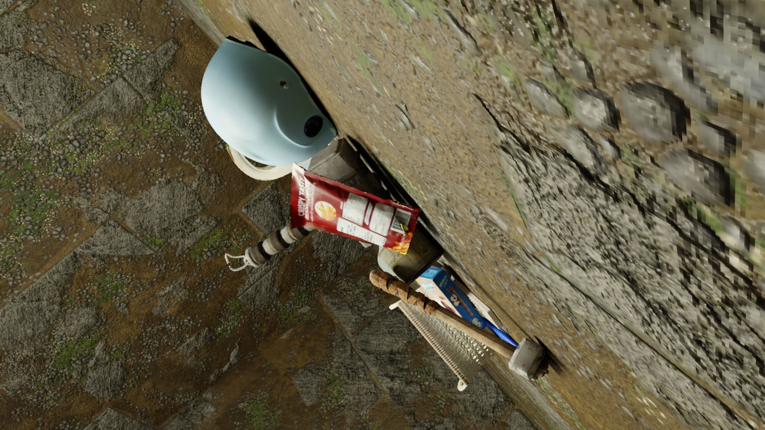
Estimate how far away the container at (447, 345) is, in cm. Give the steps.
Opposite edges: (398, 300), (468, 384)
Actual size ≈ 25.0 cm
Apparent size = √((468 - 398)² + (384 - 300)²) = 109 px
Focal length ≈ 550 px
Depth = focal length × actual size / apparent size = 550 × 25.0 / 109 = 126.1 cm
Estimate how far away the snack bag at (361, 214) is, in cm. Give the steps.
Opposite edges: (290, 195), (413, 235)
Actual size ≈ 20.3 cm
Apparent size = √((413 - 290)² + (235 - 195)²) = 129 px
Depth = focal length × actual size / apparent size = 550 × 20.3 / 129 = 86.6 cm
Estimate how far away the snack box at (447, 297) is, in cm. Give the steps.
Opposite edges: (431, 266), (484, 328)
Actual size ≈ 15.9 cm
Apparent size = √((484 - 431)² + (328 - 266)²) = 82 px
Depth = focal length × actual size / apparent size = 550 × 15.9 / 82 = 106.6 cm
